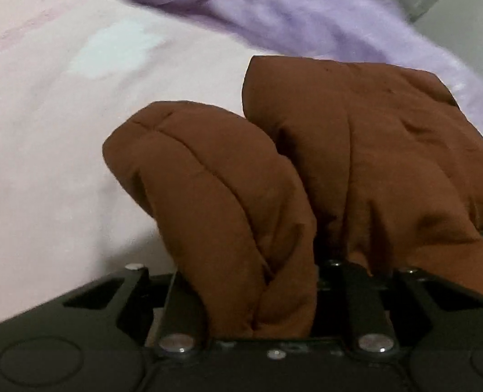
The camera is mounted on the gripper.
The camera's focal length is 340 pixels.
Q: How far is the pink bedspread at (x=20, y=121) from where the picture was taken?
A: 230 mm.
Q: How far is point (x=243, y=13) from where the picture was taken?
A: 475 mm.
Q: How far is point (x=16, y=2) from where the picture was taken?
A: 297 mm.
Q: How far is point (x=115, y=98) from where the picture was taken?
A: 295 mm.
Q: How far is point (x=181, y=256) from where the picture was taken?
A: 90 mm.
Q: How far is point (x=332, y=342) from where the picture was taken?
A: 63 mm.
